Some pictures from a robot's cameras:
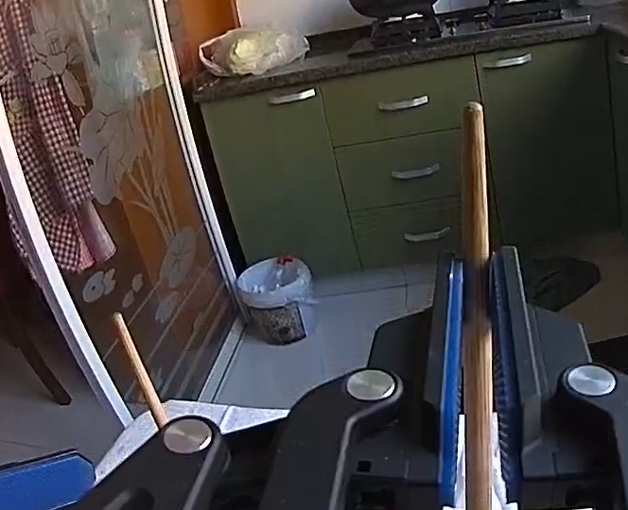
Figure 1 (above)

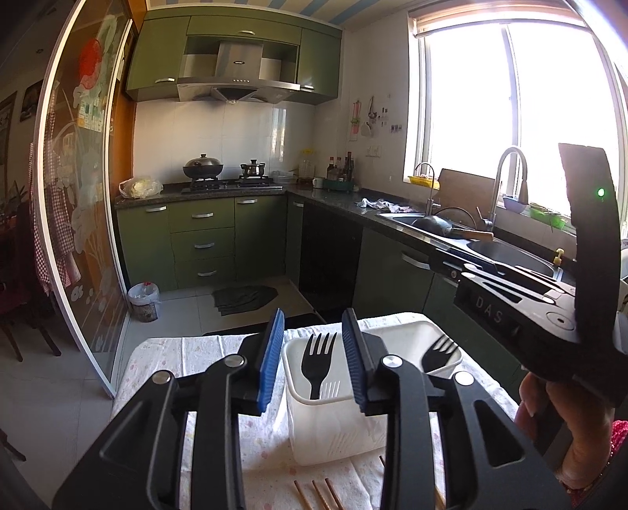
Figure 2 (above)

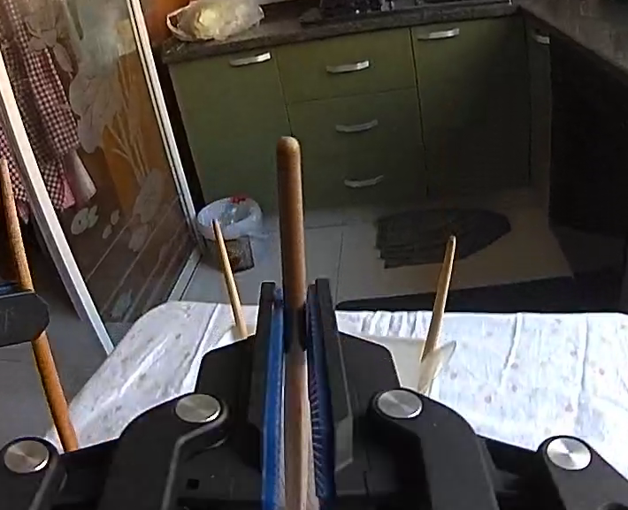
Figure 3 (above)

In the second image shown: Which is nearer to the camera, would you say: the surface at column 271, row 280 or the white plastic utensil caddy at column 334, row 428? The white plastic utensil caddy at column 334, row 428
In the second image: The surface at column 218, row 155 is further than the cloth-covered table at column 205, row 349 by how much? 1.55m
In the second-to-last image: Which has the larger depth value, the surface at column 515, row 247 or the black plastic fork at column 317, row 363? The surface at column 515, row 247
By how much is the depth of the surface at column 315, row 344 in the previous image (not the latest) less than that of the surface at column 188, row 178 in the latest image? 1.89m
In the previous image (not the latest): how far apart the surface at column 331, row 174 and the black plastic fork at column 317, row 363 1.84m
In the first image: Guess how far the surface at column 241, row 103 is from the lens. 1.77m
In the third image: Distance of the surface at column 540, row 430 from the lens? 0.43m
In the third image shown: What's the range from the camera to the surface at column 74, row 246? 1.31m
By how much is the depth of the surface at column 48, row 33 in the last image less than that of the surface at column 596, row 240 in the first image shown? 0.66m
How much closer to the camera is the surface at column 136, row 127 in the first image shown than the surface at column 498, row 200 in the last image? 0.58m
